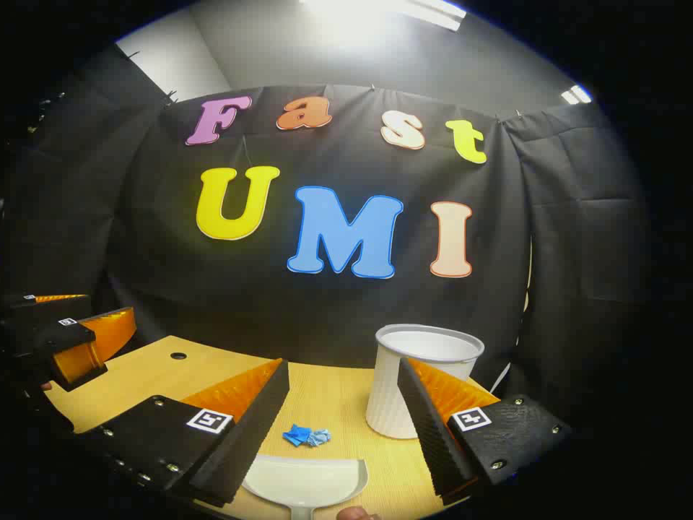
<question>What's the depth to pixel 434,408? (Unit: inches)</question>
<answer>approximately 3.3 in</answer>
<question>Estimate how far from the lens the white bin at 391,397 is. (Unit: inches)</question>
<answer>approximately 13.5 in</answer>
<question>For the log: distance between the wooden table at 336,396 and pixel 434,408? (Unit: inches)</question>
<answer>approximately 20.3 in</answer>
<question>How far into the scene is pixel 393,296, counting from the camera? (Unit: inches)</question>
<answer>approximately 26.5 in</answer>
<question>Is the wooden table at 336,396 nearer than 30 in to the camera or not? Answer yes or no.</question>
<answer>yes</answer>
